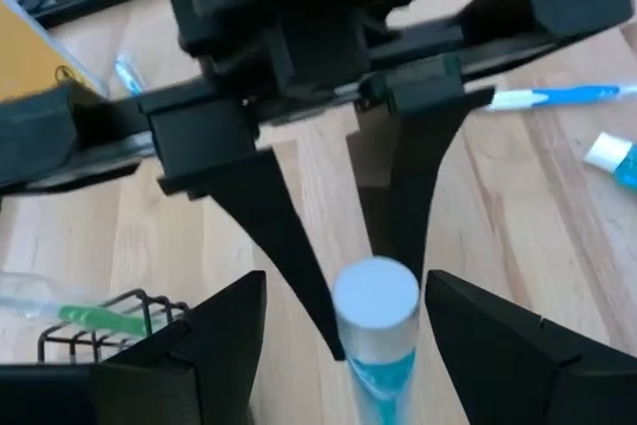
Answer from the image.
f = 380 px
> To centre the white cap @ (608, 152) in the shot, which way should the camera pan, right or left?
right
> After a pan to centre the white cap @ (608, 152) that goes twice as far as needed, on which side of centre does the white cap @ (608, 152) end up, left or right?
left
